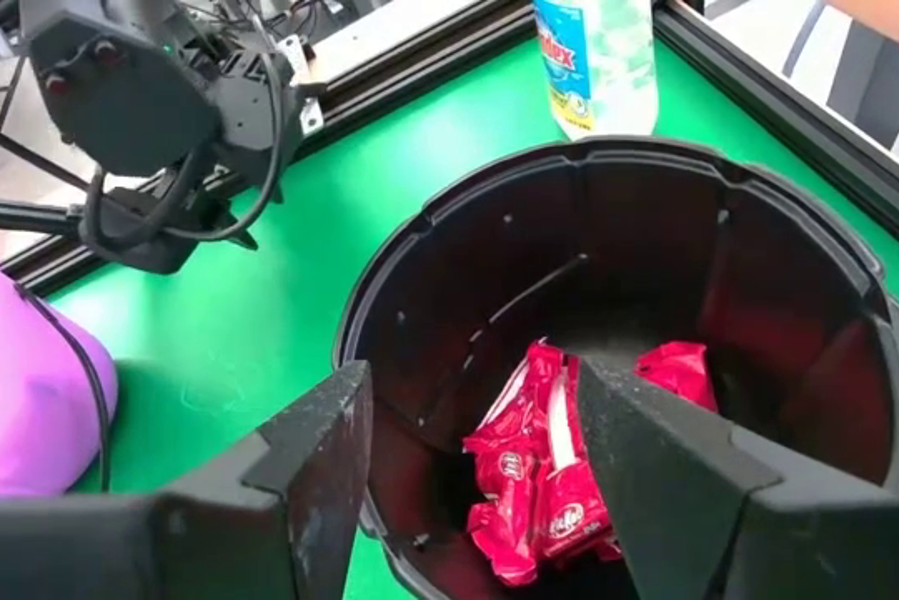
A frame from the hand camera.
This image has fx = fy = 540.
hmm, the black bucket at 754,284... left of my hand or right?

Right.

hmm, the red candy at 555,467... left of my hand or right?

Right.

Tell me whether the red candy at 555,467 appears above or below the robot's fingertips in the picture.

Below.

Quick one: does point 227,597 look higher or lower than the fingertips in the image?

Lower.

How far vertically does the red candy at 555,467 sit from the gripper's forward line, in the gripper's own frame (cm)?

Down 10.3 centimetres.

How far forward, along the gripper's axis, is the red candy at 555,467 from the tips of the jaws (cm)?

10.6 centimetres.

